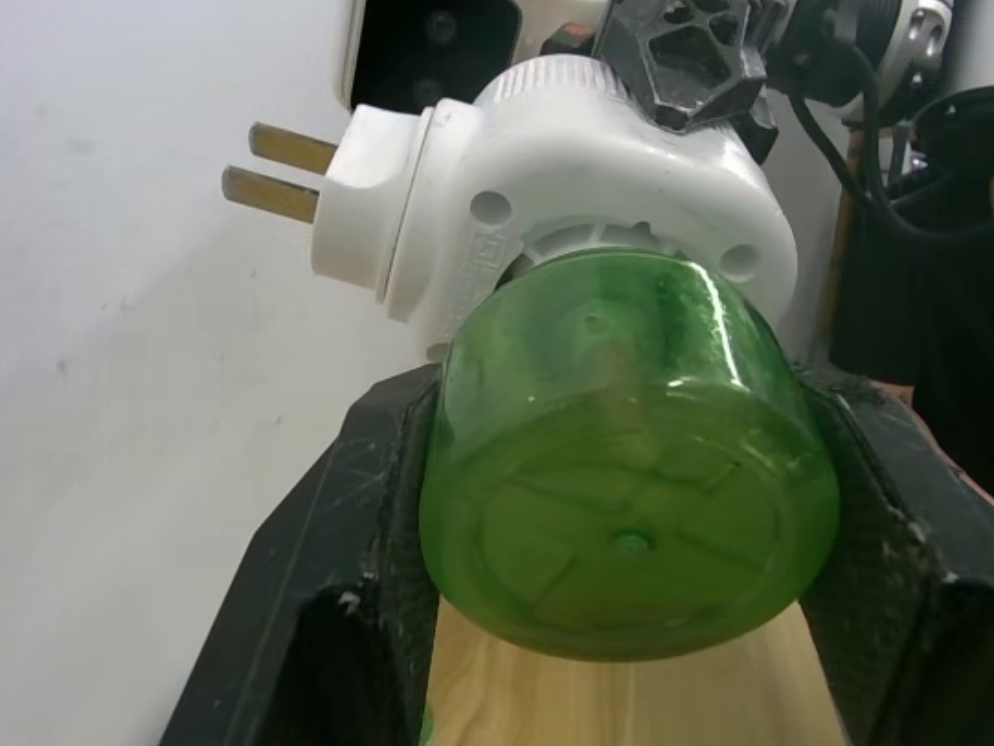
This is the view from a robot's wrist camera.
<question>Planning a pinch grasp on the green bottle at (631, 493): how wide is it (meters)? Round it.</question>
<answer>About 0.04 m</answer>
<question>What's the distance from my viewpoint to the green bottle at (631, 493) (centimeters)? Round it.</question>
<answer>About 7 cm</answer>
